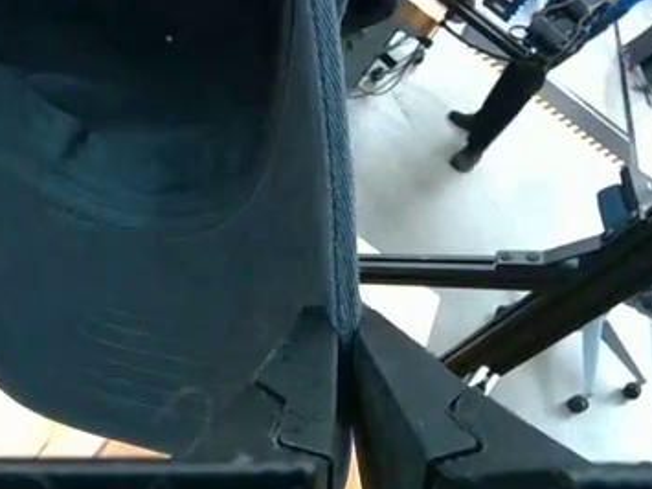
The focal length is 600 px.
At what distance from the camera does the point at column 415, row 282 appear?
Its depth is about 50.1 cm.
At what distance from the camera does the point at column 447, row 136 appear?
Its depth is about 282.4 cm.
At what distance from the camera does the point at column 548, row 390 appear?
Its depth is about 207.1 cm.
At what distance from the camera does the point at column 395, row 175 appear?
Its depth is about 236.9 cm.
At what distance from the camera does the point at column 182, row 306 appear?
Its depth is about 14.8 cm.
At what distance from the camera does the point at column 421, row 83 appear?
Its depth is about 305.1 cm.
